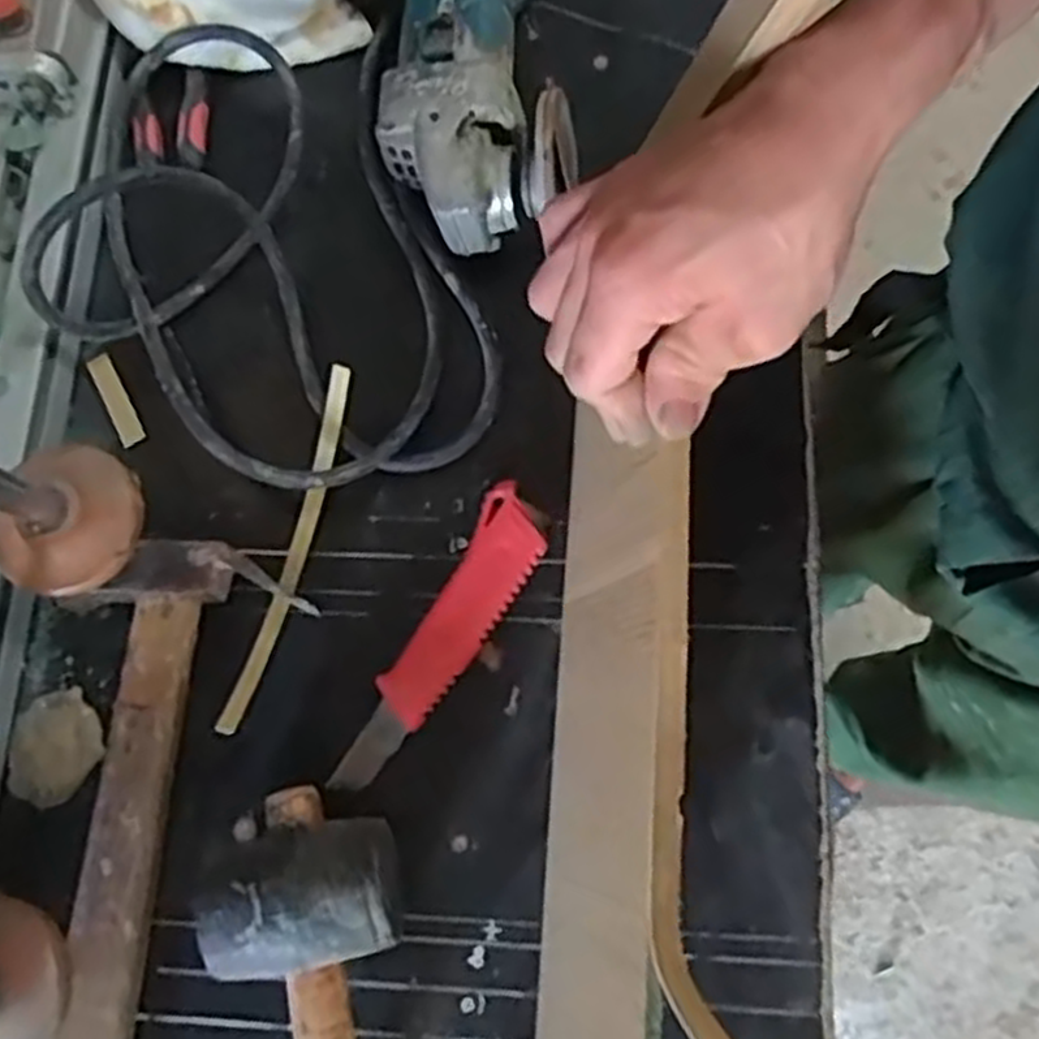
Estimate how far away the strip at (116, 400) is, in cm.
54.1
